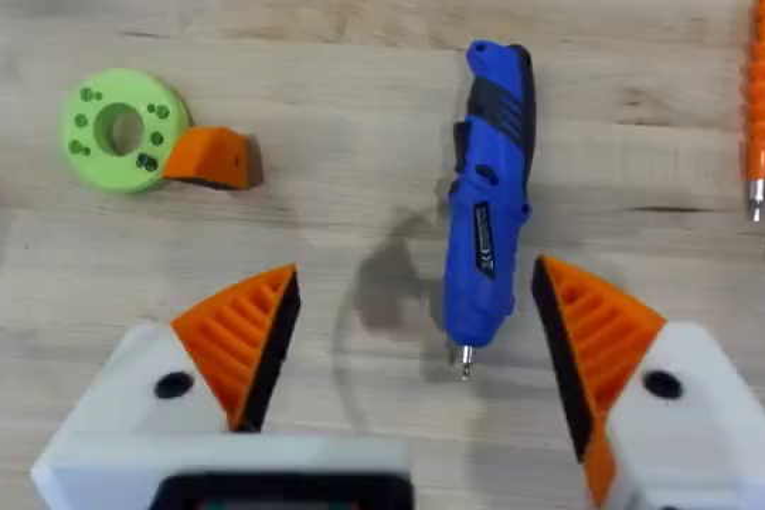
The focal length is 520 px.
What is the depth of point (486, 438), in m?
0.383
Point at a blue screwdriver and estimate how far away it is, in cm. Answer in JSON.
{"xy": [489, 225], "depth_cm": 33.6}
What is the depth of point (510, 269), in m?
0.344
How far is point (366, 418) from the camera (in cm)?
38.7
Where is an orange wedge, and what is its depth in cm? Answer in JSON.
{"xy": [213, 156], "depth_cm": 32.6}
